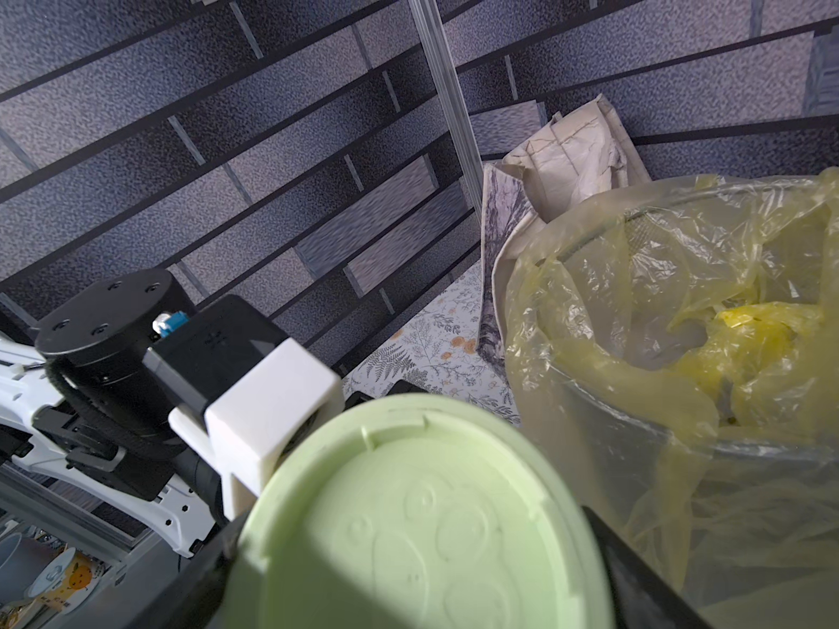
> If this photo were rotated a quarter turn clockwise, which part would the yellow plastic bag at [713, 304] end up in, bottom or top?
bottom
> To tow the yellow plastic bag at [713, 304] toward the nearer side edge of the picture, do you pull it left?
no
